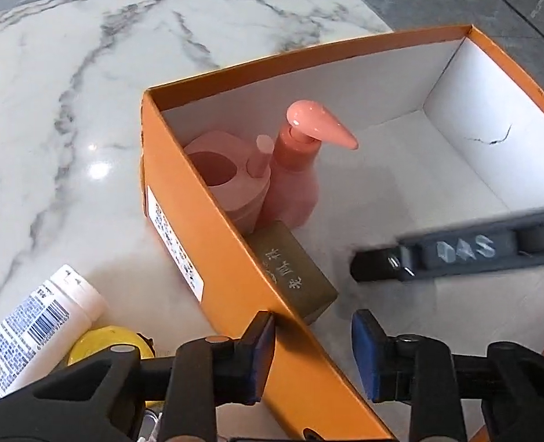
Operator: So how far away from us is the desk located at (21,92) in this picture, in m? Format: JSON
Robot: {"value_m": 0.326}
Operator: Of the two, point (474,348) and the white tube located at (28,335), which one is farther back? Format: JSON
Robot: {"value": "point (474,348)"}
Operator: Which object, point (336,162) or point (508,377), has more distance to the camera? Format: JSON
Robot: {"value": "point (336,162)"}
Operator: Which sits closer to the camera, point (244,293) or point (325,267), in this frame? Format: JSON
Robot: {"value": "point (244,293)"}
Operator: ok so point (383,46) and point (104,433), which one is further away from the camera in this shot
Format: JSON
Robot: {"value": "point (383,46)"}
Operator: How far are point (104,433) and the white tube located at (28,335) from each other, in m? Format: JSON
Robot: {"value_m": 0.181}
